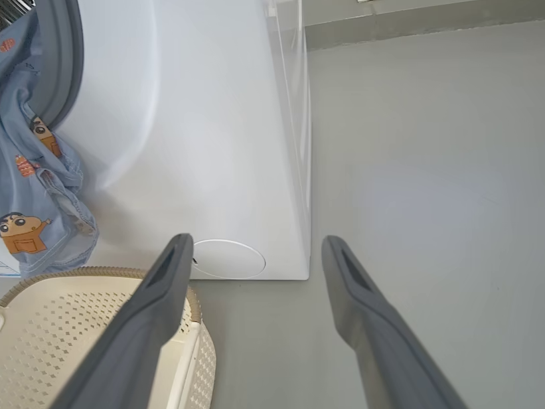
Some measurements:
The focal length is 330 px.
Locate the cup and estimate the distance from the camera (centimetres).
can't see any cup
Quick one: depth of point 416,2 (centimetres)?
82.6 cm
Give the pixel coordinates of the basket.
87,324
Tell me the distance from the camera to the washing machine at 194,119. (in centimetres)
25.4 cm
